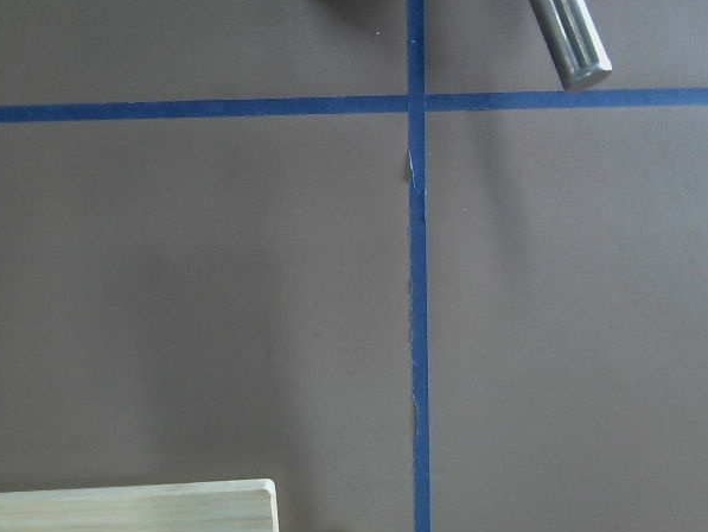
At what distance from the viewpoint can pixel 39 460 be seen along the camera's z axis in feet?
1.11

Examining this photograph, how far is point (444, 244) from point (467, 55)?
11.4 cm

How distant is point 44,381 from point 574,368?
32.9 cm

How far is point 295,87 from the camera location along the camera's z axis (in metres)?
0.33

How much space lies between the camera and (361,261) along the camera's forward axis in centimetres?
33.5

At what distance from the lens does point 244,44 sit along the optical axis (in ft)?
1.08

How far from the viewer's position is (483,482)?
34.2 cm

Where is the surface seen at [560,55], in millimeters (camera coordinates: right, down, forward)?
(82, -84, 219)

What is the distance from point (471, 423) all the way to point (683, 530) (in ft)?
0.50

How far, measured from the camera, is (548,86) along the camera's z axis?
33.2 centimetres

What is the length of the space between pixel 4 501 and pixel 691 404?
0.42 metres

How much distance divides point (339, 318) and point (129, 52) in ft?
0.67

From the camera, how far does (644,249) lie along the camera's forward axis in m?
0.34

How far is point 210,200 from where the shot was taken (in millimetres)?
333

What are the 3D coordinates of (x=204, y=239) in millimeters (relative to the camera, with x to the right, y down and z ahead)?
(-91, -16, 334)

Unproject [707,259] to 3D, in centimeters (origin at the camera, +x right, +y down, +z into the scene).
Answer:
(21.7, -0.4, 33.8)

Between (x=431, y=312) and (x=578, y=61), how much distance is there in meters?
0.17

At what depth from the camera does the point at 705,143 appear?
33.5cm
